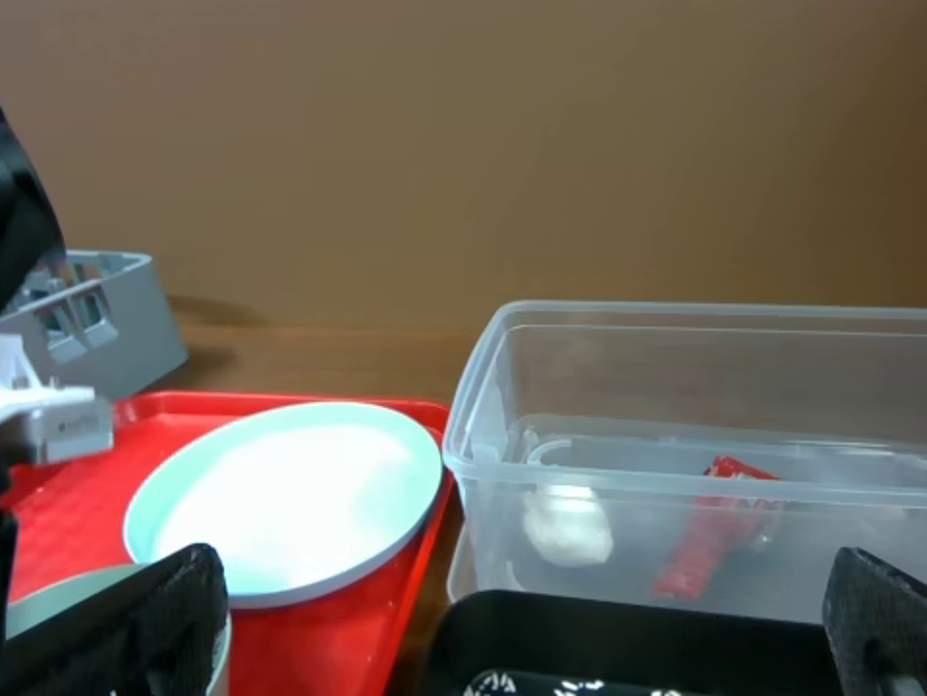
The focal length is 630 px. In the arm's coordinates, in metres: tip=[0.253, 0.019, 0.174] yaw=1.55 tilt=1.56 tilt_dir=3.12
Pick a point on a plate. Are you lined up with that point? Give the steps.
Plate: at (302, 490)
Spot straight below the gripper: below the picture
Error right in the picture ≈ -0.149 m
Error up in the picture ≈ 0.250 m
Picture right, in the arm's axes = (cos(yaw), sin(yaw)) = (cos(1.55), sin(1.55)) = (0.021, 1.000)
Picture up, in the arm's axes = (-sin(yaw), cos(yaw)) = (-1.000, 0.021)
Move = error right × picture right + error up × picture up = -0.149 × (0.021, 1.000) + 0.250 × (-1.000, 0.021) = (-0.253, -0.144) m
Target = tip + move = (0.253, 0.019) + (-0.253, -0.144) = (0.000, -0.125) m
Length of the move = √((-0.253)² + (-0.144)²) = 0.291 m
Lined up (within 0.02 m)? 0.291 ≥ 0.02, so no
